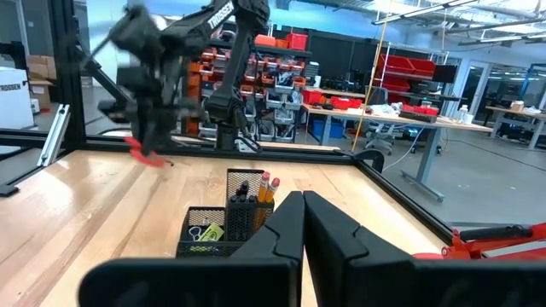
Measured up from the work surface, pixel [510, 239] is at 0.128 m.
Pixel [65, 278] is 0.000 m above the work surface.
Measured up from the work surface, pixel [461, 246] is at 0.094 m.
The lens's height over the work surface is 0.252 m.
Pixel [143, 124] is 0.122 m above the work surface.
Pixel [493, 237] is 0.121 m above the work surface.
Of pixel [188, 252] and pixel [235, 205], pixel [235, 205] is higher.
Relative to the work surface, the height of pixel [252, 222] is 0.078 m.
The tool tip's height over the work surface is 0.200 m.
